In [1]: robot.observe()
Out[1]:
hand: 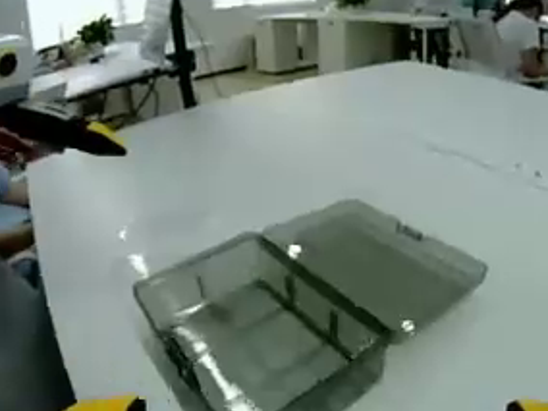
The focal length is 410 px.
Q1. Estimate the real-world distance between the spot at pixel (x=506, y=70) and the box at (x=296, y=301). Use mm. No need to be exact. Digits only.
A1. 2130

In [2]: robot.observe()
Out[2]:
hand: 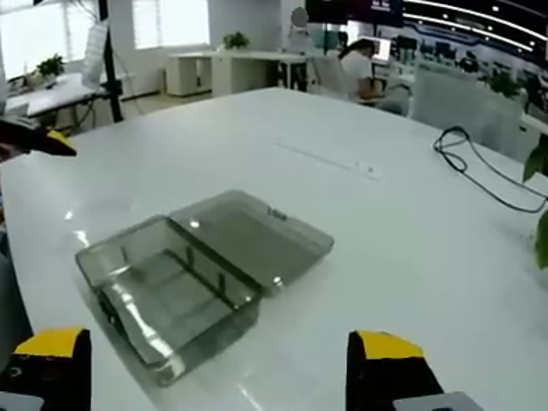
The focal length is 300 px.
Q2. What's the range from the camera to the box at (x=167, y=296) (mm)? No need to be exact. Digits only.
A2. 275

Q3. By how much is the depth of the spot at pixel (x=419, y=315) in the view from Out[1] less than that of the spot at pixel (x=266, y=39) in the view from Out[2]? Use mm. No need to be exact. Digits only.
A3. 5787

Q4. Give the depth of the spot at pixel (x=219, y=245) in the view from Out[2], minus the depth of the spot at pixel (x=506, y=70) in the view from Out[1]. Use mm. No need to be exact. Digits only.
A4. -1547

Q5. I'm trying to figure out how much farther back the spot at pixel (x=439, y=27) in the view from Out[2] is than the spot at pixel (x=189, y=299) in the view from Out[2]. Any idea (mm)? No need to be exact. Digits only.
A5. 4757

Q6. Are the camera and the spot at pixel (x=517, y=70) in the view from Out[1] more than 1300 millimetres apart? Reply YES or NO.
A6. YES

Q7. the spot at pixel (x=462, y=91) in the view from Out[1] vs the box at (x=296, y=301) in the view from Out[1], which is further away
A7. spot at pixel (x=462, y=91) in the view from Out[1]

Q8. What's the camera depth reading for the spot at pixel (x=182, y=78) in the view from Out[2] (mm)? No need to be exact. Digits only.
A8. 4436

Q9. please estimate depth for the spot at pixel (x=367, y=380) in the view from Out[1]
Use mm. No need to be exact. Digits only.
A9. 239

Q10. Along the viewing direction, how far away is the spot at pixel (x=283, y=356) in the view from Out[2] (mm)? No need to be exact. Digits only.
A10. 232

